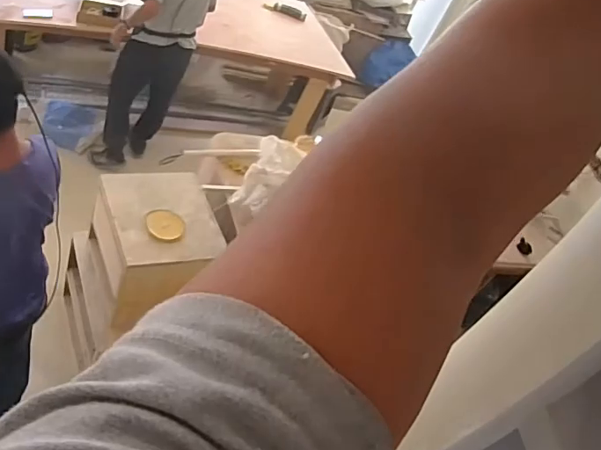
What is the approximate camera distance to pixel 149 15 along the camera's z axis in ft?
8.454

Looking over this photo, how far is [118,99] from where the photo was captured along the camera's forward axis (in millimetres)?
3010

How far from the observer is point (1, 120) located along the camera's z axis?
1038mm

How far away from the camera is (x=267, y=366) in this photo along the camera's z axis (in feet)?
0.494

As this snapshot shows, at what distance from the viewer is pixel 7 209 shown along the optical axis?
3.674 ft

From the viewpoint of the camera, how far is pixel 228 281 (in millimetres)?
178

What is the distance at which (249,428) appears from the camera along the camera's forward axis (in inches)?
5.44
